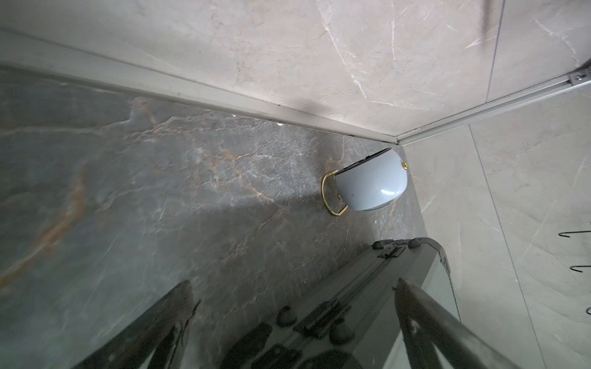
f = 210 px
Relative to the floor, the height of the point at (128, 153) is 0.000 metres.
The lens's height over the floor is 0.161 metres.
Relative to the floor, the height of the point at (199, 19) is 0.048 metres.
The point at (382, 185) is 0.080 metres above the floor.
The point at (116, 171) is 0.000 metres above the floor.
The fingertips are 0.087 metres off the floor.
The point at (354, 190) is 0.049 metres above the floor.
